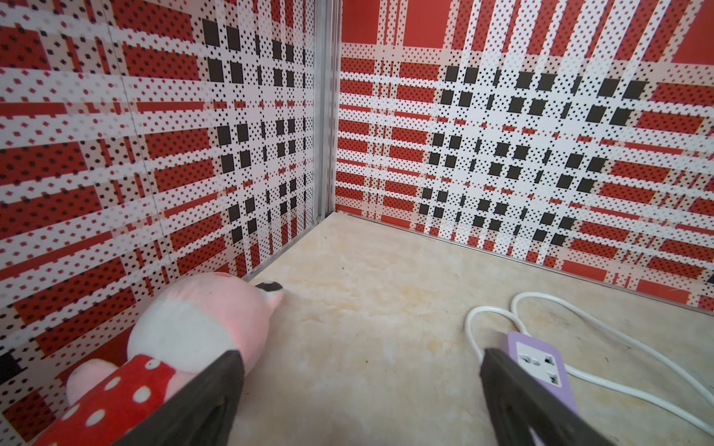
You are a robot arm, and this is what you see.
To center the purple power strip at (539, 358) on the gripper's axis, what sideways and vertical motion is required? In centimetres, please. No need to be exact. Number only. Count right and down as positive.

17, 13

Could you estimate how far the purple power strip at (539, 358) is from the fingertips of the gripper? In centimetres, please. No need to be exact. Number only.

24

